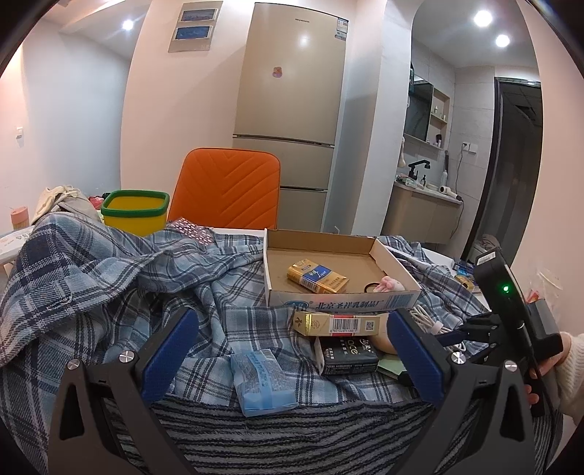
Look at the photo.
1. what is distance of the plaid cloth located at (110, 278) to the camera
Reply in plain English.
Roughly 12.1 cm from the viewpoint.
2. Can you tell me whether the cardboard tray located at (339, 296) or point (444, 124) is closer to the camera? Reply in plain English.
The cardboard tray located at (339, 296) is nearer the lens.
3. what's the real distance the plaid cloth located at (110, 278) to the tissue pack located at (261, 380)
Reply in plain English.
Somewhere around 13.6 cm.
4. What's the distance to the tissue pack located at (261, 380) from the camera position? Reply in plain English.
The depth is 14.7 cm.
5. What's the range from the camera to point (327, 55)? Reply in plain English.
Close to 84.3 cm.
